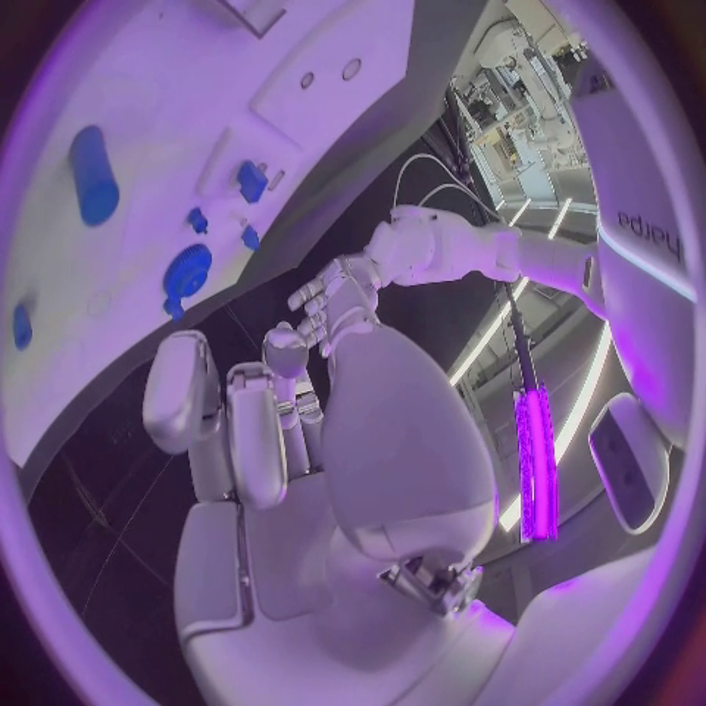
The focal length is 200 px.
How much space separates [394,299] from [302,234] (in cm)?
70.4

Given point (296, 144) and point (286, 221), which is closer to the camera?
point (296, 144)

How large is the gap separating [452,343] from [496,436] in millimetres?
2028

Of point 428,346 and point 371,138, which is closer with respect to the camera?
point 371,138

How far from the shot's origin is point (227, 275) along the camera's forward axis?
0.949ft

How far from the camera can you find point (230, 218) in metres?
0.19

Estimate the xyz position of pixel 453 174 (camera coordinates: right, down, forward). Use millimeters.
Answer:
(380, -505, 536)

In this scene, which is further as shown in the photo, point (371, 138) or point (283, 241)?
point (283, 241)

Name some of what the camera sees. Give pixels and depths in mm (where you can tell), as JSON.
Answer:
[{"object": "board", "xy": [133, 88]}, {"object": "cylinder", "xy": [94, 174]}, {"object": "gear", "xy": [187, 272], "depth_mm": 160}]

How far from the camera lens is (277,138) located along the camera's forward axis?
0.450ft

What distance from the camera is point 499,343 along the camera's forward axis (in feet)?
9.47

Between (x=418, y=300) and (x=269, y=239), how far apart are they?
964 mm

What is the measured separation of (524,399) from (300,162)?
2.420 feet

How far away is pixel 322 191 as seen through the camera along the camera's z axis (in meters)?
0.35

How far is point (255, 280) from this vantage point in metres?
0.44

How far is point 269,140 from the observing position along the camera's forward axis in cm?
13.2

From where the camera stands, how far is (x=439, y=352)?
125.9cm

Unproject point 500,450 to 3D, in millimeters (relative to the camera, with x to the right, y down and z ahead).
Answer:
(2205, 1128, 2202)
